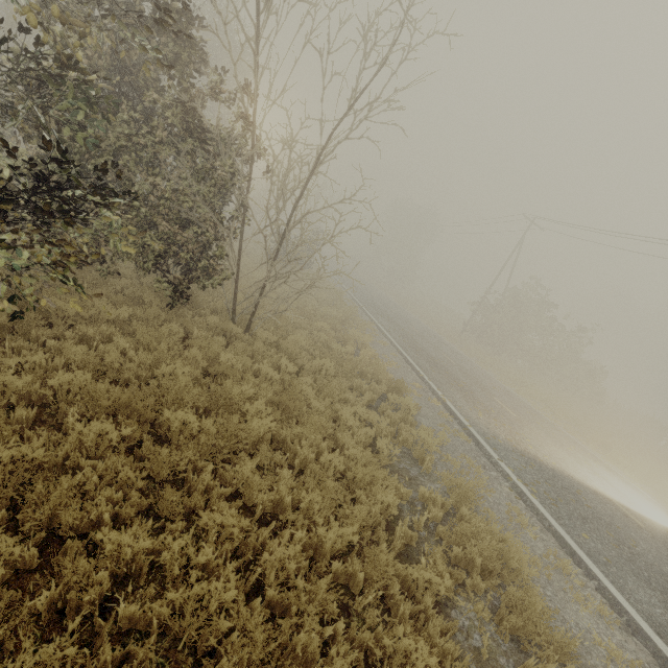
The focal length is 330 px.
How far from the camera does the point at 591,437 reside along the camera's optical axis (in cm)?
1541

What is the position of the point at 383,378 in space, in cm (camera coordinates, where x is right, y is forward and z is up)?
(157, 1058, -140)

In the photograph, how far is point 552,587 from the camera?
5.46 m

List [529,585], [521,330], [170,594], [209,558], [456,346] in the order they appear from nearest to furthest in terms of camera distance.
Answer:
1. [170,594]
2. [209,558]
3. [529,585]
4. [456,346]
5. [521,330]

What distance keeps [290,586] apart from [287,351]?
6.13 metres

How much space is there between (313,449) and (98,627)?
3.54 m

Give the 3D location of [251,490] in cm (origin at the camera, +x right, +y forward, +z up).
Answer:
(-113, 456, -213)

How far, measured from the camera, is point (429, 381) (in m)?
13.0

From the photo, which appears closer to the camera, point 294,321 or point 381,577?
point 381,577

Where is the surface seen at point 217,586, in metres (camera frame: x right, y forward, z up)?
(-1.03, 2.95, -2.23)

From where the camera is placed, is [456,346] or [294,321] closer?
[294,321]

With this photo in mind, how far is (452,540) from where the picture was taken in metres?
5.07

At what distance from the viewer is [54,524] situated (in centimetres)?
334

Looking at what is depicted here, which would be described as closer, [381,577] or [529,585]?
[381,577]

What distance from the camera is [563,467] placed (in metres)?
10.1

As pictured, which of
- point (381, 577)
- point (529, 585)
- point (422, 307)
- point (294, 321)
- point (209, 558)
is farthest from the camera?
point (422, 307)

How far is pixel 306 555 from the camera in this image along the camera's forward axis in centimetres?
412

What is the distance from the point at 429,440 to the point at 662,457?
736 inches

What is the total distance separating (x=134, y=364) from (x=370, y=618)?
5339mm

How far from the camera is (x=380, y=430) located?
7523 mm

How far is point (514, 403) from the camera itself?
15.2m
